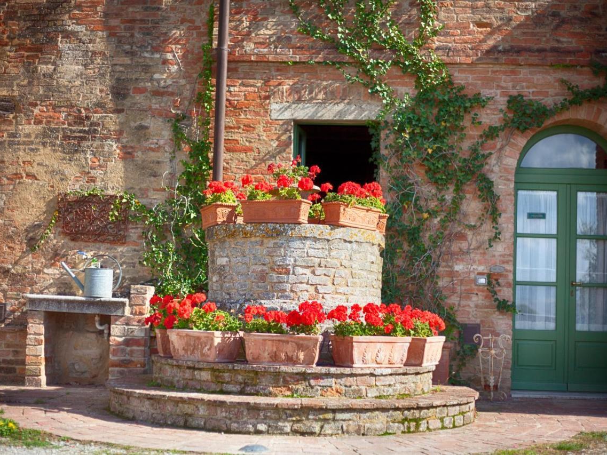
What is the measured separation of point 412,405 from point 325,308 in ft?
4.23

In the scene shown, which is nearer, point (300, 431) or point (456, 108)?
point (300, 431)

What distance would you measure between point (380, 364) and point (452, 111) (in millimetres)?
3573

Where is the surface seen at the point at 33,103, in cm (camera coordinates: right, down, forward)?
(-319, -147, 893)

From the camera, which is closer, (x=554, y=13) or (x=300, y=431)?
(x=300, y=431)

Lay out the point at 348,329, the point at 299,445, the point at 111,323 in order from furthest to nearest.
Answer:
the point at 111,323, the point at 348,329, the point at 299,445

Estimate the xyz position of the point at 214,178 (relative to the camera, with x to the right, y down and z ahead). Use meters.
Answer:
(-0.99, -0.55, 8.48)

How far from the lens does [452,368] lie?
27.0 feet

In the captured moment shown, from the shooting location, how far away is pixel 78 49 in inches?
350

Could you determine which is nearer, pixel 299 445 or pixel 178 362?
pixel 299 445

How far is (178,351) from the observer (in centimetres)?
614

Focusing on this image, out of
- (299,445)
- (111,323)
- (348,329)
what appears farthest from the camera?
(111,323)

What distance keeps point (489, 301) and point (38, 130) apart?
5551mm

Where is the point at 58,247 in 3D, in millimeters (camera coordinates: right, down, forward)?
(-2831, 229, 8741)

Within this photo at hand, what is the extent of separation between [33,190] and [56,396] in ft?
8.98

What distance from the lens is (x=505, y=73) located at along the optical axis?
8.51 meters

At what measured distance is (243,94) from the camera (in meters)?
8.67

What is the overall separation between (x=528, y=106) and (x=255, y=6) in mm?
3292

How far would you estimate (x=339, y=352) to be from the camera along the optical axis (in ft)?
19.8

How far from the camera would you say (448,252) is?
8.40 m

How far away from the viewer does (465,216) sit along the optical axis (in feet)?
27.6

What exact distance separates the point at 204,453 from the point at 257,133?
4626 mm

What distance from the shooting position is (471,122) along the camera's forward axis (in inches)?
336
